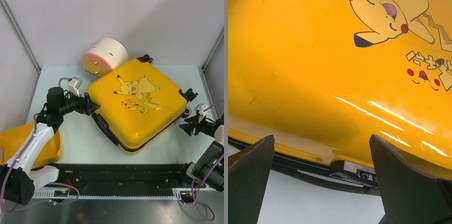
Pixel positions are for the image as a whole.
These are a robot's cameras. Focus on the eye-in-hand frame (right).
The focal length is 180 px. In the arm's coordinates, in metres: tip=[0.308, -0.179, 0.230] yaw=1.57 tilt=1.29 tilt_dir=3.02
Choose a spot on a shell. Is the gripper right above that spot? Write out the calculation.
Shell: at (313, 70)
Spot straight below the gripper: (319, 139)
Error right in the image: about -0.015 m
Error up in the image: about 0.049 m
Image right, in the arm's axes = (cos(yaw), sin(yaw)) = (cos(1.57), sin(1.57)) = (0.001, 1.000)
Image up, in the arm's axes = (-sin(yaw), cos(yaw)) = (-1.000, 0.001)
Move = error right * image right + error up * image up = -0.015 * (0.001, 1.000) + 0.049 * (-1.000, 0.001) = (-0.049, -0.015) m
New position = tip + move = (0.308, -0.179) + (-0.049, -0.015) = (0.259, -0.194) m
Length of the move = sqrt((-0.049)^2 + (-0.015)^2) = 0.051 m
Lined up (within 0.02 m)? 0.051 >= 0.02, so no
